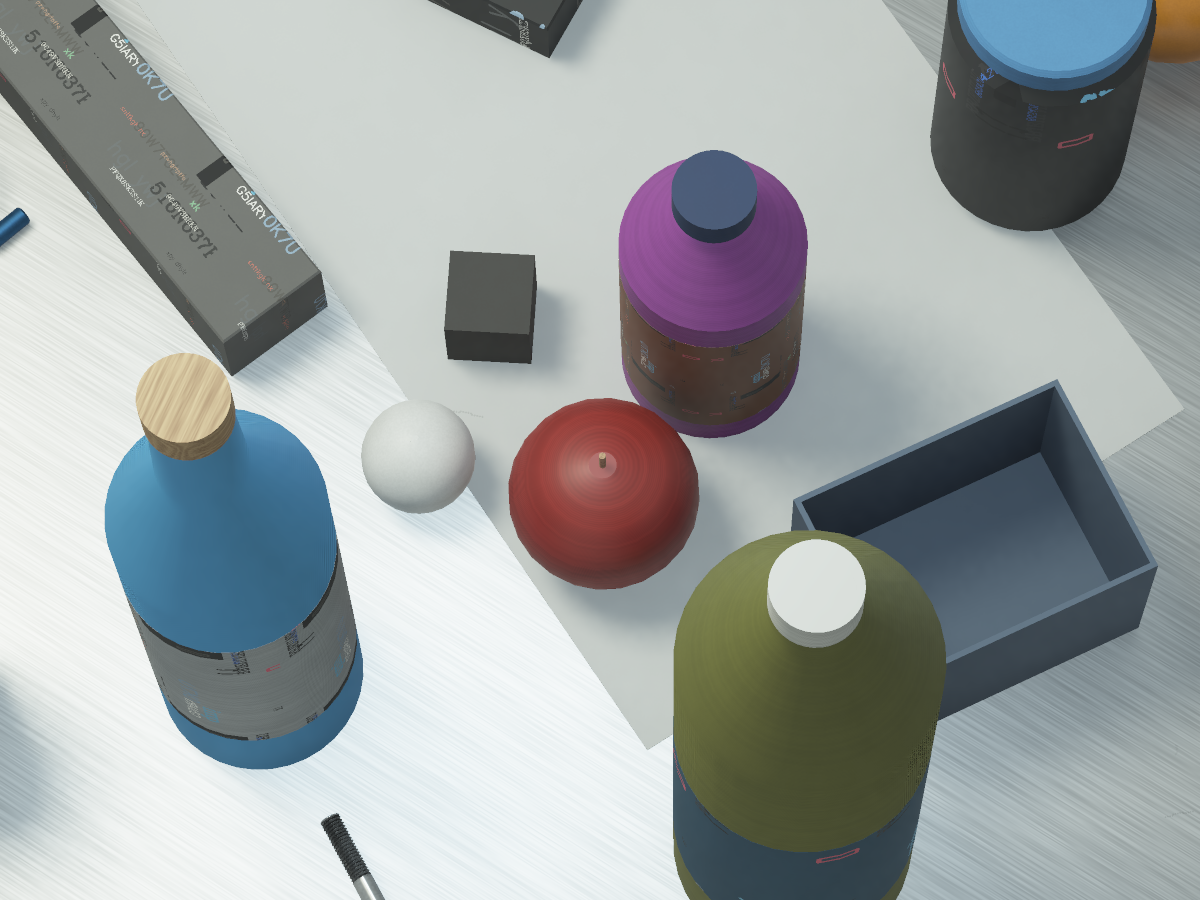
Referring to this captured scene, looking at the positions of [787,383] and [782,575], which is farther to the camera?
[787,383]

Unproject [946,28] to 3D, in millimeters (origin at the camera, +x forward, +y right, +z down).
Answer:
(1718, 126, -154)

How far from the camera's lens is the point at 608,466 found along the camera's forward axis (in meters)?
1.718

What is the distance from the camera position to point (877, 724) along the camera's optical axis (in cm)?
149.2

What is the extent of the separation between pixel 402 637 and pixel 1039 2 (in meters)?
0.336

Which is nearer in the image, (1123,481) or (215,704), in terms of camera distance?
(215,704)

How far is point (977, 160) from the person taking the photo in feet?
5.790

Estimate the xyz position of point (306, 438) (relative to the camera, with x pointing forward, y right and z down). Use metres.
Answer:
(1.793, -0.112, -0.004)

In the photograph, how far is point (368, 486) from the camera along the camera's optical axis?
5.860 feet

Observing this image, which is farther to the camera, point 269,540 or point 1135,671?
point 1135,671

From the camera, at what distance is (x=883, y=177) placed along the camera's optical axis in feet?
5.985

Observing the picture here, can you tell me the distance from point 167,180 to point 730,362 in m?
0.235

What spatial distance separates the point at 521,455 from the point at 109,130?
208mm

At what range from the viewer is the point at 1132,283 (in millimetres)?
1809

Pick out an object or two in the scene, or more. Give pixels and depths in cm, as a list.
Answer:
- bottle (803, 721): 148.3 cm
- bolt (351, 858): 172.7 cm

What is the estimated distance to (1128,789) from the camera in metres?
1.743

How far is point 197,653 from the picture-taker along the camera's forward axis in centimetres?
161.3

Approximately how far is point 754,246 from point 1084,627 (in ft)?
0.632
